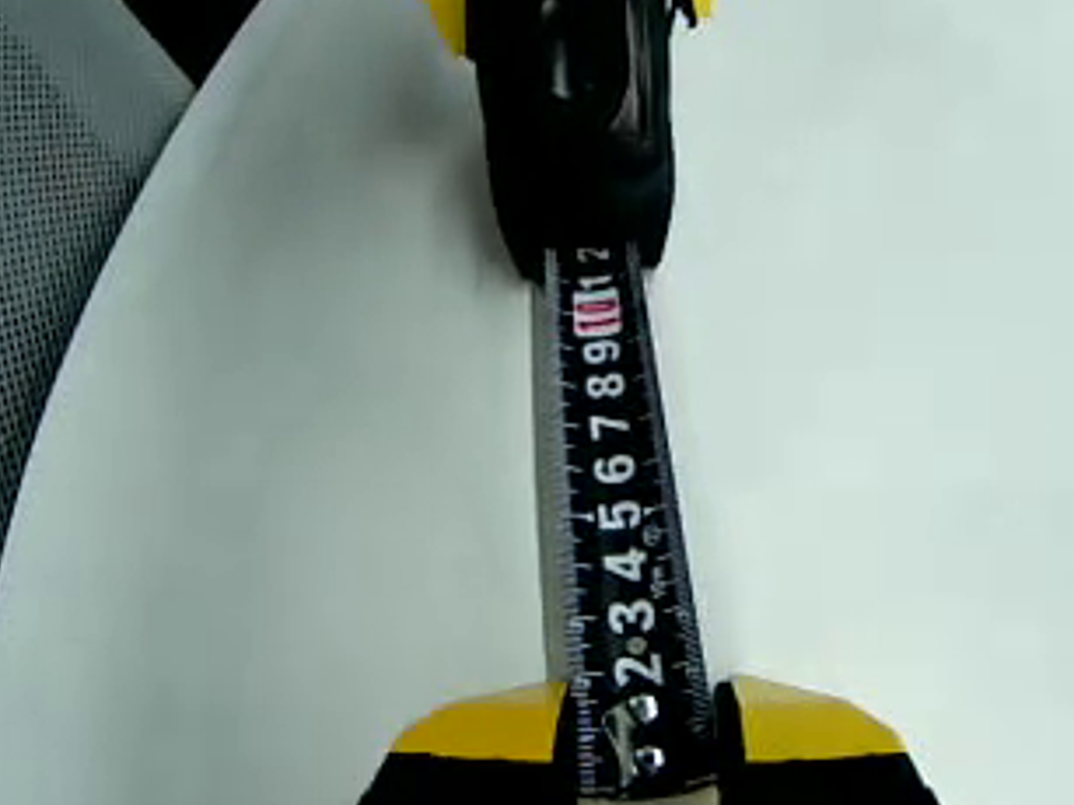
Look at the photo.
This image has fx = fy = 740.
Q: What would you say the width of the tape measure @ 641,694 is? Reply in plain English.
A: About 2.1 cm.
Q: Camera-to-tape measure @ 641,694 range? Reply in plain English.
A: That's 11.1 cm.
